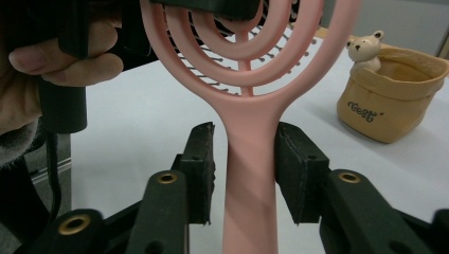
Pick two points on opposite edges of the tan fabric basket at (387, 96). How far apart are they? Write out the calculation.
Physical size ~ 9.8 cm
Edge pixels: (368, 135), (410, 51)
Size in the image = sqrt((410 - 368)**2 + (135 - 51)**2) = 94 px
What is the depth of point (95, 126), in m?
0.356
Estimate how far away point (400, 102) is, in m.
0.216
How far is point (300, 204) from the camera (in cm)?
7.3
